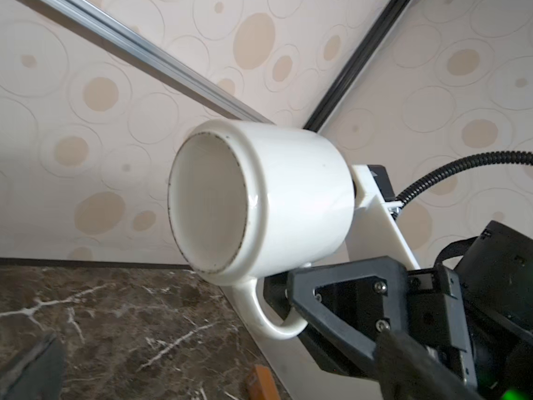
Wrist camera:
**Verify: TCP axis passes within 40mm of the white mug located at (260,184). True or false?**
true

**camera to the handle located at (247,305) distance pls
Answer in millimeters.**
162mm

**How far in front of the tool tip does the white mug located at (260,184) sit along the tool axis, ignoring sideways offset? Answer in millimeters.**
64mm

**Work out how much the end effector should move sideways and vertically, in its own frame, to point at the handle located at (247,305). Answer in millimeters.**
right: 15mm, down: 42mm

